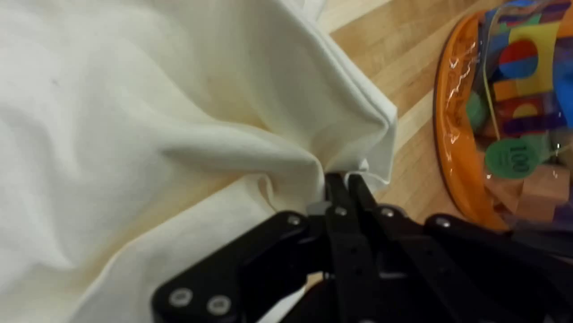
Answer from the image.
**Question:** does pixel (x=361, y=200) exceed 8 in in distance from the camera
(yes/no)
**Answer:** no

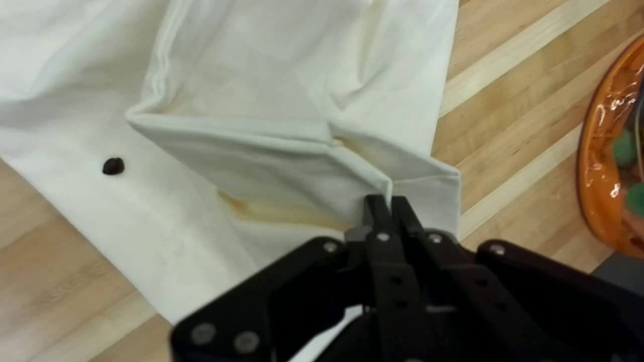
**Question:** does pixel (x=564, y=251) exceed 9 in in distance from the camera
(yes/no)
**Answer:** yes

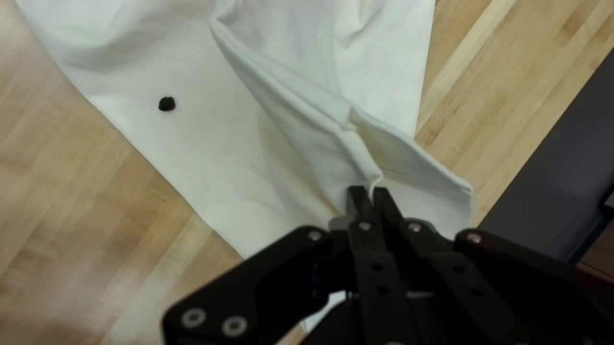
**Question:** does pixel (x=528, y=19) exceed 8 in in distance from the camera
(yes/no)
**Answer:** yes

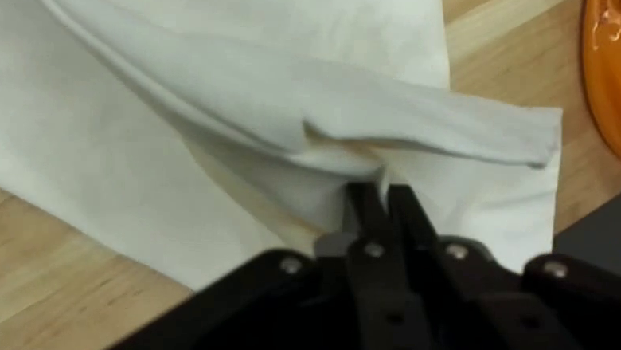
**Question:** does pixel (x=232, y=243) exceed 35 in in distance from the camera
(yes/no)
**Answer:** no

